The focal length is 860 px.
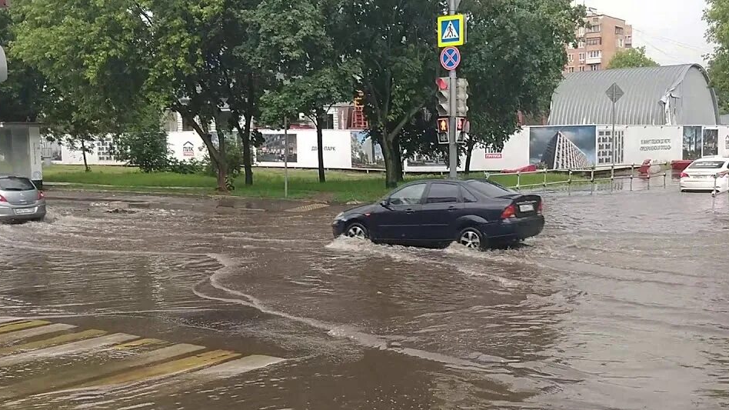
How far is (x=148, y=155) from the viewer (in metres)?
52.4

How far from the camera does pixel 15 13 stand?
37.6 meters

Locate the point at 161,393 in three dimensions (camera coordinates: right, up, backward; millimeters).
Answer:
(-1852, -1726, -7938)

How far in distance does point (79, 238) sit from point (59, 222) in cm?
428

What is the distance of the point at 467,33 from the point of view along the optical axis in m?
32.0

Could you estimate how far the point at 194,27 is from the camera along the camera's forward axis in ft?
106

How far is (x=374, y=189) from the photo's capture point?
34186 millimetres

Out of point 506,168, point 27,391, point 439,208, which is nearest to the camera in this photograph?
point 27,391

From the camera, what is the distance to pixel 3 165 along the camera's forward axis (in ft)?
120

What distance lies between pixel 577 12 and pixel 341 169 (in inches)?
793

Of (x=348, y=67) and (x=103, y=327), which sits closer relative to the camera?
(x=103, y=327)

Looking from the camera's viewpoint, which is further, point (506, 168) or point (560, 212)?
point (506, 168)

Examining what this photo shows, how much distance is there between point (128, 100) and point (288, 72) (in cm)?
771

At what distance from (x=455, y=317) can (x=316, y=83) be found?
1965 cm

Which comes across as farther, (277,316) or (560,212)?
(560,212)

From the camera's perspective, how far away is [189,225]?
24.8m

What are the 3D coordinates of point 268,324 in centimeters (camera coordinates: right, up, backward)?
(-122, -153, -1106)

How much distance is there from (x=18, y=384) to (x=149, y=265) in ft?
28.2

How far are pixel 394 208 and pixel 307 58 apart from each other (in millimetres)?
13943

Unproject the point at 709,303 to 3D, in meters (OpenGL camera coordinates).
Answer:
(4.69, -1.34, -11.44)

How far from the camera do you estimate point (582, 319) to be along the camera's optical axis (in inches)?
424

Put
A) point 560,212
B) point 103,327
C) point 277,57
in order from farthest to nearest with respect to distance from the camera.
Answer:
point 277,57 > point 560,212 > point 103,327

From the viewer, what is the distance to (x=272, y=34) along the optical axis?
1158 inches
